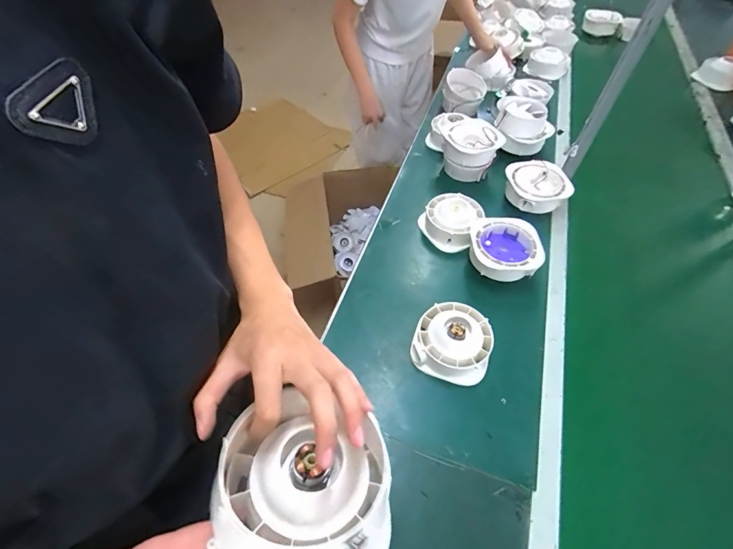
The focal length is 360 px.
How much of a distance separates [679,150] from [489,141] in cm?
59.7

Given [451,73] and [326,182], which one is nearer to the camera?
[451,73]

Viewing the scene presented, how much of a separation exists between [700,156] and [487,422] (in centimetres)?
100.9

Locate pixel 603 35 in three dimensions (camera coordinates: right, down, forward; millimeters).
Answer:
(880, -890, 1354)

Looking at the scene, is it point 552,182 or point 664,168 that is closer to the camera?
point 552,182

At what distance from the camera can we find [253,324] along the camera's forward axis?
0.325 metres

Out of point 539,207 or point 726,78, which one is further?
point 726,78

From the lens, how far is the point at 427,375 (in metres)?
0.655

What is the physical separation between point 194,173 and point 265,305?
0.135m

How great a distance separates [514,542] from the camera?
1.644 feet

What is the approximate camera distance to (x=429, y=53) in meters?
1.345

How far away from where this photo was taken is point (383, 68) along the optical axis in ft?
4.173

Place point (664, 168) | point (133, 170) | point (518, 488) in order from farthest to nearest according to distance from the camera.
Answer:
point (664, 168)
point (518, 488)
point (133, 170)

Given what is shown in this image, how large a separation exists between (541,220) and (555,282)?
17.6cm

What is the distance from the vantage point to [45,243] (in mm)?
185

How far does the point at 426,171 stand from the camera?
3.370ft

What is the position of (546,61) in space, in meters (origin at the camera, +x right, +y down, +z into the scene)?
(0.609, -0.721, 1.230)

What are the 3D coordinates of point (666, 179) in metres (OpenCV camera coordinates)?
(0.877, -0.279, 1.064)

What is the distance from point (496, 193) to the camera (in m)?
0.959

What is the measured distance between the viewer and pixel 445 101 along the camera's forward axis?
1.152 metres

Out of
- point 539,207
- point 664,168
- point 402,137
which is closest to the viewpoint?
point 539,207

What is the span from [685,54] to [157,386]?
181.2 centimetres

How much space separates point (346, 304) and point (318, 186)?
107.9cm
